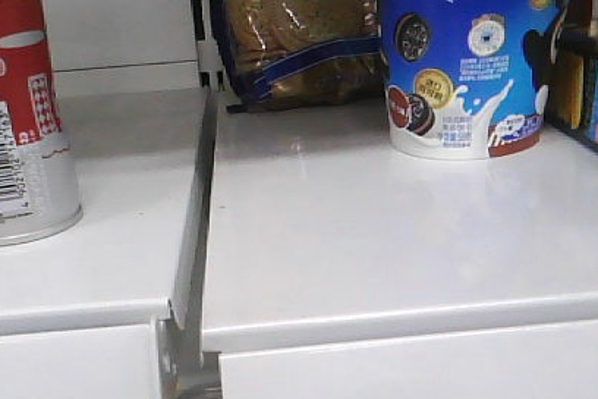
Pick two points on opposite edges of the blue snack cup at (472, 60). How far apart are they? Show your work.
Physical size ≈ 7.0 cm
Edge pixels: (383, 60), (553, 60)
Apparent size = 553 − 383 = 170 px
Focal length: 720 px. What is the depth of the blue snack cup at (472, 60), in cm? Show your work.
Depth = focal length × physical size ÷ apparent size = 720 × 7.0 ÷ 170 = 29.6 cm
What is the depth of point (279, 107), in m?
0.432
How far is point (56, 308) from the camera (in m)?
0.219
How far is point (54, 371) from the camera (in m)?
0.215
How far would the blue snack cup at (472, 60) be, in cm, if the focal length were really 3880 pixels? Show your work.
Depth = focal length × physical size ÷ apparent size = 3880 × 7.0 ÷ 170 = 159.8 cm
